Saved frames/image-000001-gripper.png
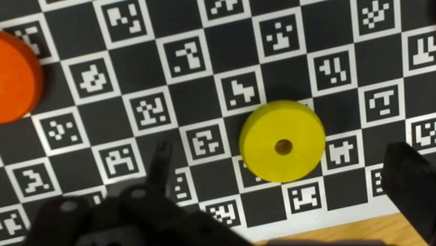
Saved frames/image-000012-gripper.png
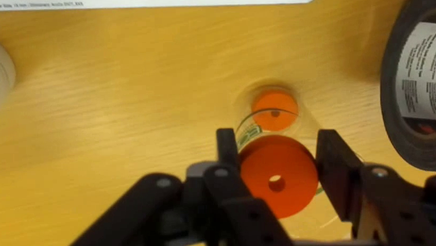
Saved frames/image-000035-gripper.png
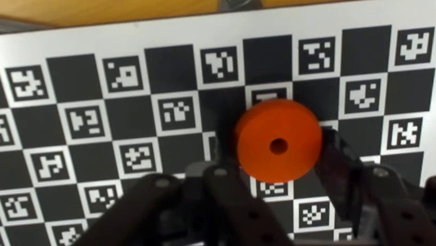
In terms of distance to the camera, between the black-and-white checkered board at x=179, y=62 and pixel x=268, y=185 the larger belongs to pixel x=268, y=185.
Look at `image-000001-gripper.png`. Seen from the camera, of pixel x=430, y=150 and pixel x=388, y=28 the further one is pixel x=430, y=150.
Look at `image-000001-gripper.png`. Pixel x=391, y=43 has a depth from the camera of 16 cm.
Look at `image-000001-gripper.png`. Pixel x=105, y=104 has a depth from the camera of 16 cm.
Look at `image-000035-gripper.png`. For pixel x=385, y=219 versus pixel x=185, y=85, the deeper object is pixel x=185, y=85.
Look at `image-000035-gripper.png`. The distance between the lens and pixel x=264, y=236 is 9 cm.
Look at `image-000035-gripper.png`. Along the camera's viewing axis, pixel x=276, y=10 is 15 cm out.
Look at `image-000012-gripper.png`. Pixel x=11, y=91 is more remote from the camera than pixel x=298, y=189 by 14 cm.
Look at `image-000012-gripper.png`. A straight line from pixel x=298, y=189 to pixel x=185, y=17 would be 17 cm long.
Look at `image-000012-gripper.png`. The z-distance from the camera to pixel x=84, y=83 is 31 cm.
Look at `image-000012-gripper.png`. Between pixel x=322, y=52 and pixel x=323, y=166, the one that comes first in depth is pixel x=323, y=166.
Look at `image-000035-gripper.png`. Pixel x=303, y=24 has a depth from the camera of 15 cm.
